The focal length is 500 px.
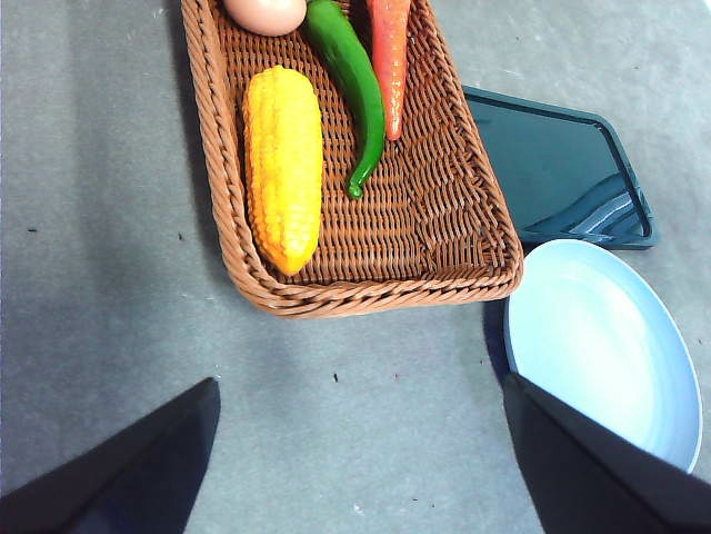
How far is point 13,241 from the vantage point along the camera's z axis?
25.6 centimetres

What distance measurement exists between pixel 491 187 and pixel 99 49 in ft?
0.884

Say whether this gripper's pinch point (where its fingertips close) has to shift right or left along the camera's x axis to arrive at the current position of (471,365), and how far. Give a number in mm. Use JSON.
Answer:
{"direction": "right", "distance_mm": 75}

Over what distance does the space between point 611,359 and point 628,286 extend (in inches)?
3.13

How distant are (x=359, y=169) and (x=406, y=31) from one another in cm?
12.4

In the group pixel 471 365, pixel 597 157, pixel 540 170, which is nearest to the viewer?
pixel 471 365

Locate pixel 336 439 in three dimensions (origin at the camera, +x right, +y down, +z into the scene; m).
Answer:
(-0.016, 0.099, 0.290)

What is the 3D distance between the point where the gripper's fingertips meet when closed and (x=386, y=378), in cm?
20.3

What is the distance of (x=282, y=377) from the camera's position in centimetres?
29.1

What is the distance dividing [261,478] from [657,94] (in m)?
0.699

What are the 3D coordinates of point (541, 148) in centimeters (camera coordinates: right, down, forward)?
(17.5, -11.7, 49.7)

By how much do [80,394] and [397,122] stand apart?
0.270 metres

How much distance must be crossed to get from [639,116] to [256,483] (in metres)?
0.617

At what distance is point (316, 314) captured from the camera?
0.806 feet

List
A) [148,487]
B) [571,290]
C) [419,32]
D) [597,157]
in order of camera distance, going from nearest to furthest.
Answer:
[148,487], [419,32], [571,290], [597,157]

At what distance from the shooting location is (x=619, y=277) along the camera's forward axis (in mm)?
462

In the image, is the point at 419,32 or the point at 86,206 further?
the point at 419,32

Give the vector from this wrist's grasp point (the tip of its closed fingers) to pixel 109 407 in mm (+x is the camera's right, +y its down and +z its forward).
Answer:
(-124, 38, 123)

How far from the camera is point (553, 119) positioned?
20.86 inches

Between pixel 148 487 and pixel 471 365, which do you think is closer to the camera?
pixel 148 487

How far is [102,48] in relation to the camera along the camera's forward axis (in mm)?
325

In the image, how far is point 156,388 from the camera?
10.18 inches

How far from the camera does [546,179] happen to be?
0.480 m

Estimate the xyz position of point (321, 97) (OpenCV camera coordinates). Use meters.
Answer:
(-0.032, -0.127, 0.378)

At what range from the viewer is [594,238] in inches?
18.70

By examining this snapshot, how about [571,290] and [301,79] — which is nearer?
[301,79]

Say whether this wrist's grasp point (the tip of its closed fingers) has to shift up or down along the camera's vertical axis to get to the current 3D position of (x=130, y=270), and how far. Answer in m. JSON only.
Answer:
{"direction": "up", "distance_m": 0.028}
